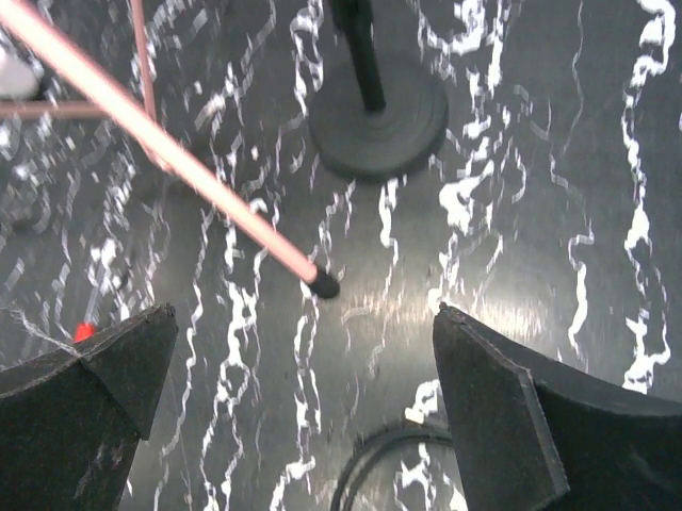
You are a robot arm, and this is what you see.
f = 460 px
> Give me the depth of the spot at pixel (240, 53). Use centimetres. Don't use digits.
forty-two centimetres
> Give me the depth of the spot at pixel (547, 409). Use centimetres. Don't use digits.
eight centimetres
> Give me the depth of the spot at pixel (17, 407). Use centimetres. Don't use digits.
seven centimetres
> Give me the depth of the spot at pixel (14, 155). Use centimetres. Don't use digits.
forty-four centimetres
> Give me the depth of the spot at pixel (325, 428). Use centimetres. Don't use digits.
thirty-four centimetres
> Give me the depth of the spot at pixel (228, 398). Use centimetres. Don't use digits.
thirty-five centimetres
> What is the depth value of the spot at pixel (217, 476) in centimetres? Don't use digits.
thirty-four centimetres
